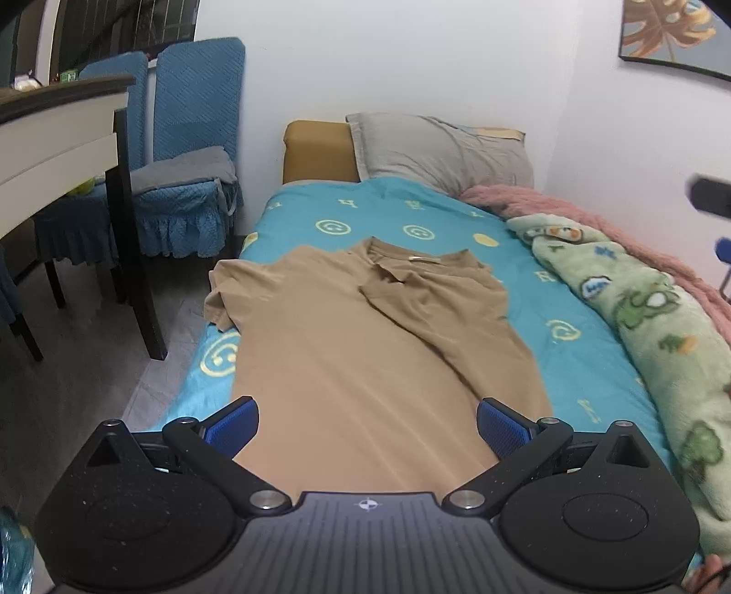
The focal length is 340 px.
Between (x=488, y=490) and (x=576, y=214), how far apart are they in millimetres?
975

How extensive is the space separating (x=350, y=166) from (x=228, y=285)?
734 millimetres

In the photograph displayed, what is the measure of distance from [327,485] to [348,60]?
50.08 inches

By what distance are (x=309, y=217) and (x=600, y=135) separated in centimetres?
111.2

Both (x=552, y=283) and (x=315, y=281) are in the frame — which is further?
(x=552, y=283)

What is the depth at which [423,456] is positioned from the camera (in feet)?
0.981

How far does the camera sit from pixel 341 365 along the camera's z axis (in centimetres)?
39.1

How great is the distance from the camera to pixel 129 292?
2.331 feet

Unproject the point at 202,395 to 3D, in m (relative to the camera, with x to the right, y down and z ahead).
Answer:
(-0.190, 0.088, 0.349)

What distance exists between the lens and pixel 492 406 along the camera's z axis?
12.0 centimetres

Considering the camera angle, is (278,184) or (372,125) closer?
(372,125)

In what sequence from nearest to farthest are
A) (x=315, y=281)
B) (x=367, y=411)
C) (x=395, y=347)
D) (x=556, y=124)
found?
1. (x=367, y=411)
2. (x=395, y=347)
3. (x=315, y=281)
4. (x=556, y=124)

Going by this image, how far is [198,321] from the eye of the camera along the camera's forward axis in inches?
39.86

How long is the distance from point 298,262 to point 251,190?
2.901 ft

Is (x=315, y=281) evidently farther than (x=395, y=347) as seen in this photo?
Yes

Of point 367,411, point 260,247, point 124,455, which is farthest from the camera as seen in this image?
point 260,247

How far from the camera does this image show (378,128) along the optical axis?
982 millimetres

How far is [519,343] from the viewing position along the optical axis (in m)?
0.457

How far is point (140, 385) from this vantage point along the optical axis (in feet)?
2.536

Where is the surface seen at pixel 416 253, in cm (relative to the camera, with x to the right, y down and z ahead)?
(9.4, -12.8, 66.0)

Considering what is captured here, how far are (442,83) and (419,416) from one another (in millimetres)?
1216

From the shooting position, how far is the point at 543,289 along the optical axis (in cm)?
68.3

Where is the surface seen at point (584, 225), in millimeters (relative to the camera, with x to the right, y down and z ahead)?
(578, -250, 757)
